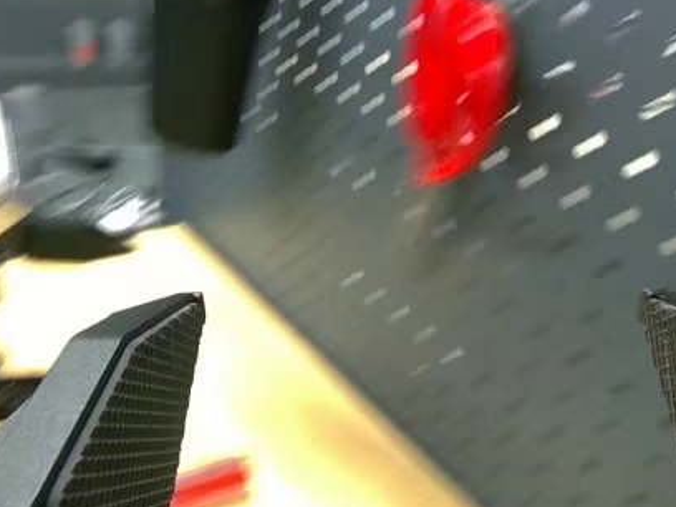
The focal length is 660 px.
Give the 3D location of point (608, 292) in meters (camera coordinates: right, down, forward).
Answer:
(0.112, 0.016, 0.266)

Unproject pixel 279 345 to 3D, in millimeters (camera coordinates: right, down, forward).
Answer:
(-45, 71, 508)

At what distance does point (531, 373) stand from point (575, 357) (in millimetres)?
30

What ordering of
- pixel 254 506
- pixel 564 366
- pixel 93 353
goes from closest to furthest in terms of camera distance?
1. pixel 93 353
2. pixel 564 366
3. pixel 254 506

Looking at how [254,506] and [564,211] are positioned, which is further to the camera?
[254,506]

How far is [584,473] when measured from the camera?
0.992 ft

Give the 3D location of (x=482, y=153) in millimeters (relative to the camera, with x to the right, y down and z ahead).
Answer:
(68, -47, 303)

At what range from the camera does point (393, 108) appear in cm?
34.5

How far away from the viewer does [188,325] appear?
0.097 metres

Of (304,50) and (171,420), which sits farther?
(304,50)

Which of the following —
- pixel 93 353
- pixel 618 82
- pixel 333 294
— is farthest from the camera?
pixel 333 294

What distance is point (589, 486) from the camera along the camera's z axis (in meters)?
0.301

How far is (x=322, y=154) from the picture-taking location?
41.8cm

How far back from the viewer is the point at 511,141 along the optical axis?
287 mm

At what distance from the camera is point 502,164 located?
0.294 meters

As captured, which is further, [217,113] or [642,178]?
[217,113]

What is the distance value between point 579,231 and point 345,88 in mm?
169

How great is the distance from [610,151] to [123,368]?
0.224 meters

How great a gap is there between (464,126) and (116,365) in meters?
0.239

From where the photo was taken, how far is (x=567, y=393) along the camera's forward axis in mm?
298

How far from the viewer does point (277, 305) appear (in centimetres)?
53.4

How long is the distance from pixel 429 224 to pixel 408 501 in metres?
0.165

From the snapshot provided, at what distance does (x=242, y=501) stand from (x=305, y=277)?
0.165 metres
